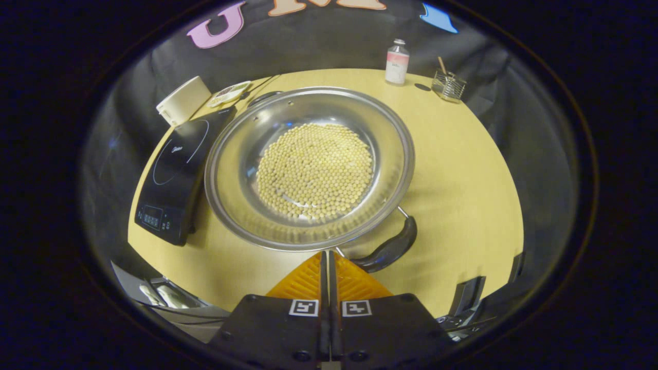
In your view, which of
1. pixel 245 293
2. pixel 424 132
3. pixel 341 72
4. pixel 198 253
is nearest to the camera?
pixel 245 293

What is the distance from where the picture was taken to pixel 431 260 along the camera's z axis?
0.17 m

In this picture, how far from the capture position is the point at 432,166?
240 millimetres

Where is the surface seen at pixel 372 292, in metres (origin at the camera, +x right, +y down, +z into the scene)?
(0.026, 0.071, 0.080)

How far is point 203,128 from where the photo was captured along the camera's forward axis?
0.869 ft

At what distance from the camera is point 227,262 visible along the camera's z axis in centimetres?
19.1

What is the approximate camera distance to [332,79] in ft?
1.34

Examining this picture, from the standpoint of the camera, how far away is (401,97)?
1.126 ft

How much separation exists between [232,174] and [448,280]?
0.37 metres

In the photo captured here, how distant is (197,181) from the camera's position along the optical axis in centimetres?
21.3

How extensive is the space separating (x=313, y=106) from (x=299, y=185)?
16.4 centimetres

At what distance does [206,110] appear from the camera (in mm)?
406

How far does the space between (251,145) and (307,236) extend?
0.647ft

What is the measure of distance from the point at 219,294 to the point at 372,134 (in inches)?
14.92

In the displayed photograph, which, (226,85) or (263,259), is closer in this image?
(263,259)

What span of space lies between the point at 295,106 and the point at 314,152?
0.351 ft

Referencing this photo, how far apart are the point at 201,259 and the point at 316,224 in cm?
21.9

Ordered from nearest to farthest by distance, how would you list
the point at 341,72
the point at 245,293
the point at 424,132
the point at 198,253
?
the point at 245,293 < the point at 198,253 < the point at 424,132 < the point at 341,72

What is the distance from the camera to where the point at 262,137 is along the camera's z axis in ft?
0.86

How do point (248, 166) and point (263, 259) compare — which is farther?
point (248, 166)

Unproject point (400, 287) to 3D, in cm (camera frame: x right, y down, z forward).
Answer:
(9.1, 14.2, 16.1)

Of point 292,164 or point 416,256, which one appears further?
point 292,164

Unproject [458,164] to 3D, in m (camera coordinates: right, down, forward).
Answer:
(0.243, -0.052, 0.238)
